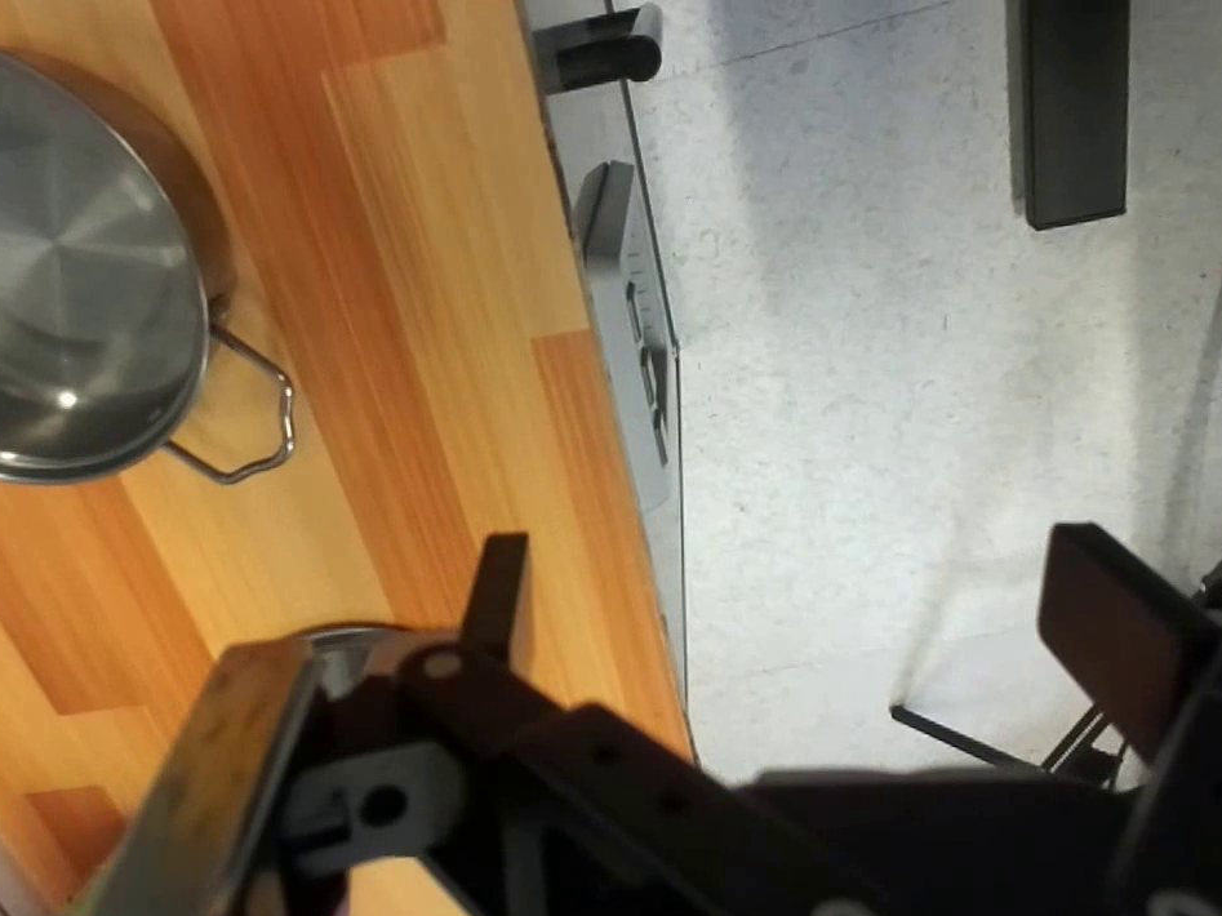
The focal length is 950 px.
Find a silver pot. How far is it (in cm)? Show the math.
Pixel: (26, 275)
Edge pixels: (55, 62), (55, 481)
Apparent size = 481 - 62 = 419 px
Physical size ~ 9.8 cm
Depth = focal length * physical size / apparent size = 950 * 9.8 / 419 = 22.2 cm
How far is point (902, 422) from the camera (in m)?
0.945
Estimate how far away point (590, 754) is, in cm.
8.9
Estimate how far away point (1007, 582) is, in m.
1.027
